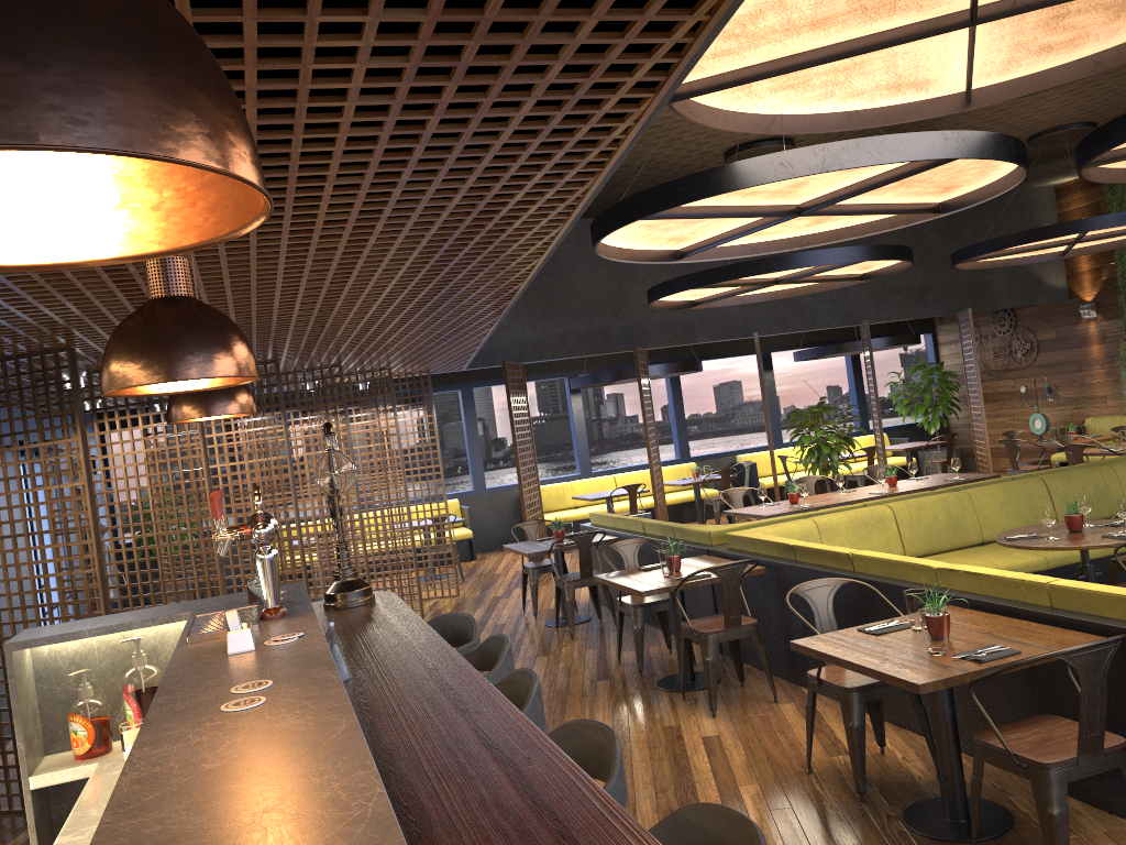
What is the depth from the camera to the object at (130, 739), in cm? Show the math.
Edges: (128, 725), (125, 760)
Physical span across the line of sight ≈ 11.8 cm
Span in pixels = √((128 − 125)² + (760 − 725)²) = 35 px
Focal length ≈ 980 px
Distance from the camera = focal length × physical span / span in pixels = 980 × 11.8 / 35 = 330.4 cm
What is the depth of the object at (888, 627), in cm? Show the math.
Edges: (859, 632), (908, 620)
Physical span across the line of sight ≈ 23.1 cm
Span in pixels = √((908 − 859)² + (632 − 620)²) = 50 px
Distance from the camera = focal length × physical span / span in pixels = 980 × 23.1 / 50 = 452.8 cm
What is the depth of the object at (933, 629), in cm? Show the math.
Edges: (934, 613), (936, 655)
Physical span across the line of sight ≈ 17.2 cm
Span in pixels = √((936 − 934)² + (655 − 613)²) = 42 px
Distance from the camera = focal length × physical span / span in pixels = 980 × 17.2 / 42 = 401.3 cm
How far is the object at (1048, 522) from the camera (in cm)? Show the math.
Edges: (1051, 507), (1048, 539)
Physical span across the line of sight ≈ 20.3 cm
Span in pixels = √((1051 − 1048)² + (539 − 507)²) = 32 px
Distance from the camera = focal length × physical span / span in pixels = 980 × 20.3 / 32 = 621.7 cm
